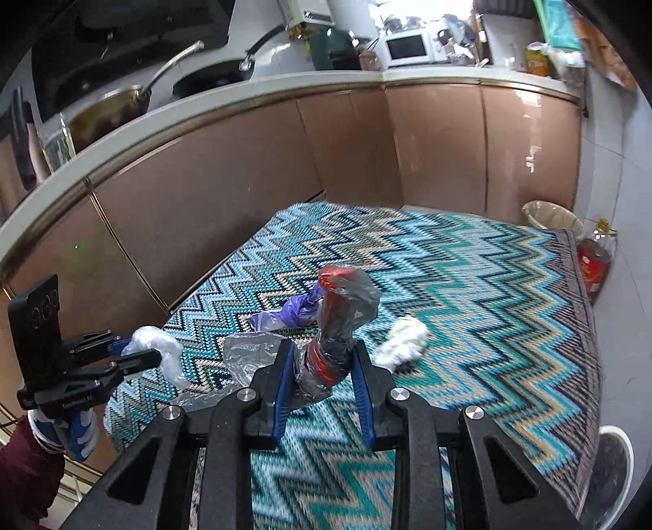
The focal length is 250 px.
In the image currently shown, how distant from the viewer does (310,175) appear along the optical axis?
2.304 ft

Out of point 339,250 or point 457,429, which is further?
point 339,250

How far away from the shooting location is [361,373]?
94 mm

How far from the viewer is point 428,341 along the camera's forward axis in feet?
0.764

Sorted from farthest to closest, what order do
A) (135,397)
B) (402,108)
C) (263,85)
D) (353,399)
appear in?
(402,108) → (263,85) → (135,397) → (353,399)

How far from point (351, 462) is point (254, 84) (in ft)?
2.336

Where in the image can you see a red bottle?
(593, 265)

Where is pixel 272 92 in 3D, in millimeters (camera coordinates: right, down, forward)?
(-127, -491, 501)

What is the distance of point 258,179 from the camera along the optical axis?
56.9cm

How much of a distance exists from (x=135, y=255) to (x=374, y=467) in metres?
0.508

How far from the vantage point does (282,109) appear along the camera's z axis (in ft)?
1.799

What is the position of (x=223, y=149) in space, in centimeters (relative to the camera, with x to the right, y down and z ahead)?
(-21.9, -29.9, 47.1)

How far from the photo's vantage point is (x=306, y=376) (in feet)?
0.351

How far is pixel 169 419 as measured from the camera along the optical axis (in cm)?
6.0

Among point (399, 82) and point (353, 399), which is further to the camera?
point (399, 82)

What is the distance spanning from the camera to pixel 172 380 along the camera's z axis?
0.184 metres

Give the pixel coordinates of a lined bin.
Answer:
[552,216]

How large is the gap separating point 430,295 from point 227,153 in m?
0.503

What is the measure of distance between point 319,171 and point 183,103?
46.4cm

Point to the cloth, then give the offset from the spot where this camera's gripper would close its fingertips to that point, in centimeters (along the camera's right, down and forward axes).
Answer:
(468, 305), offset (16.3, -1.1, 11.8)

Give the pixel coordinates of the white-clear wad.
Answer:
[163, 350]
